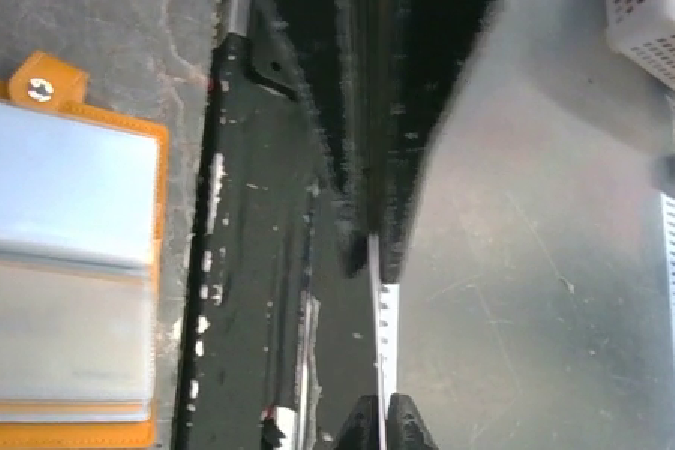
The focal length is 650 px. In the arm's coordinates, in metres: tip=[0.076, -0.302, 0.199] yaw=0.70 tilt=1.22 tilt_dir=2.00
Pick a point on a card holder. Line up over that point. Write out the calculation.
Card holder: at (18, 435)
Where the gripper would land: (144, 447)
Error right in the picture ≈ -0.051 m
Error up in the picture ≈ 0.003 m
Picture right, in the arm's axes = (cos(yaw), sin(yaw)) = (cos(0.70), sin(0.70)) = (0.765, 0.644)
Picture up, in the arm's axes = (-sin(yaw), cos(yaw)) = (-0.644, 0.765)
Move = error right · picture right + error up · picture up = -0.051 · (0.765, 0.644) + 0.003 · (-0.644, 0.765) = (-0.041, -0.031) m
New position = tip + move = (0.076, -0.302) + (-0.041, -0.031) = (0.035, -0.333) m
Distance to move = √((-0.041)² + (-0.031)²) = 0.051 m
Lined up to begin with (within 0.02 m)? 0.051 ≥ 0.02, so no
